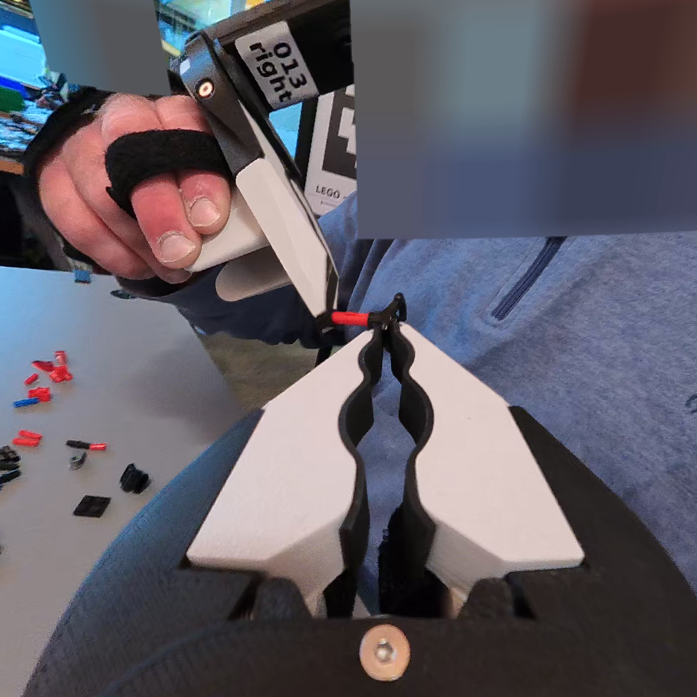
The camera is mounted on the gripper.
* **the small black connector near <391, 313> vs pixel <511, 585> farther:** small black connector near <391, 313>
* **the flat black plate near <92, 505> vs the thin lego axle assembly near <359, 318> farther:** flat black plate
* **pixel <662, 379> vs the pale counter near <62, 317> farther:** pale counter near <62, 317>
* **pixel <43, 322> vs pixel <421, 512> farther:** pixel <43, 322>
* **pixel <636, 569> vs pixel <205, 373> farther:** pixel <205, 373>
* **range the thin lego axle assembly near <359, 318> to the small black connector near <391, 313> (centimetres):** 1.4
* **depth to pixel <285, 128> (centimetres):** 419.7
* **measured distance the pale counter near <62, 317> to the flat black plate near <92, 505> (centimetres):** 32.1
